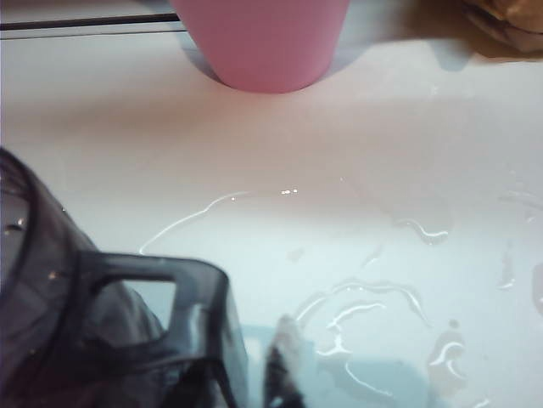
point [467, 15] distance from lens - 26.9 cm
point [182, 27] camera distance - 31.8 cm
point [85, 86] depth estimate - 28.1 cm
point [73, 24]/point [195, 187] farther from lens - point [73, 24]
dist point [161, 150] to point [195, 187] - 4.0 cm
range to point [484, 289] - 14.6 cm
